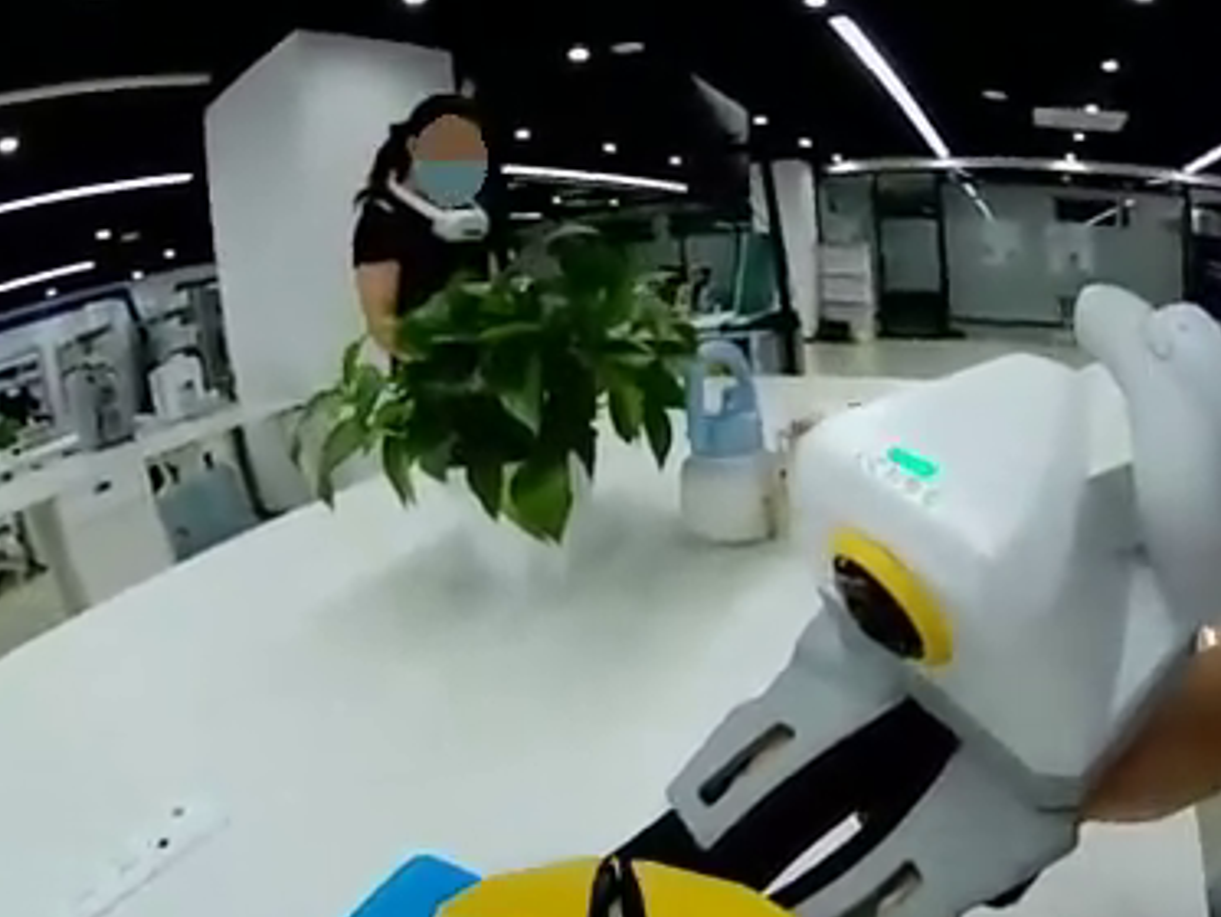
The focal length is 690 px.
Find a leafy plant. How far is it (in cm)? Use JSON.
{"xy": [502, 381], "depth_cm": 55.6}
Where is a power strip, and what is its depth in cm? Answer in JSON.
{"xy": [188, 823], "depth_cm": 38.1}
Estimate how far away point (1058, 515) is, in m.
0.084
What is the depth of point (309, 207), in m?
2.640
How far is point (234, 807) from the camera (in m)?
0.399
